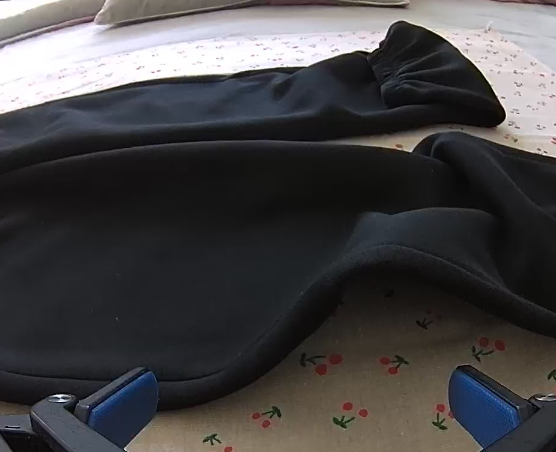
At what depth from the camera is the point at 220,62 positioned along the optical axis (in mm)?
564

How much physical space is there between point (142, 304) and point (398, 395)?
0.133 meters

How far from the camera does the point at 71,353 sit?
199 mm

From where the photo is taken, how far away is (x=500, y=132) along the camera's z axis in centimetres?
36.4

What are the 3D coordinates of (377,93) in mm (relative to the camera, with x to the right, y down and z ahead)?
(94, -129, 413)

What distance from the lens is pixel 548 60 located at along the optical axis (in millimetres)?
555

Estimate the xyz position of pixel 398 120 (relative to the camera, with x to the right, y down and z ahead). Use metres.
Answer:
(0.100, -0.089, 0.360)

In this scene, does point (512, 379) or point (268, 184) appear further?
point (268, 184)

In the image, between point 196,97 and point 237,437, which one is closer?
point 237,437

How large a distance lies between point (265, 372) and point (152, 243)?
0.394ft

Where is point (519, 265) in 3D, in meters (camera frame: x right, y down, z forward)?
(0.124, 0.018, 0.207)

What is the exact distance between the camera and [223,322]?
0.207 m

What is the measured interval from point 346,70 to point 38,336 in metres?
0.362

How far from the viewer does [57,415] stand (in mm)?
79

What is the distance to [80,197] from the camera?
30.0cm

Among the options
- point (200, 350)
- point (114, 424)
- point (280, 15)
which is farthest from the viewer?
point (280, 15)

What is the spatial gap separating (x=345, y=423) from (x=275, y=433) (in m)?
0.028

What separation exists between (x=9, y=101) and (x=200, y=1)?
472 millimetres

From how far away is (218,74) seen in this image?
0.497 metres

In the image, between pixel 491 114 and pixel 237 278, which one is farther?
pixel 491 114

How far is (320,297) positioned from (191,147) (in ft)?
0.569

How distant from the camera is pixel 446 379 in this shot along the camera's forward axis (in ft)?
0.573

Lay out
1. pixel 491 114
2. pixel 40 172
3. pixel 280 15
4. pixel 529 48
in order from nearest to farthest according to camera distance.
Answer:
pixel 40 172 < pixel 491 114 < pixel 529 48 < pixel 280 15
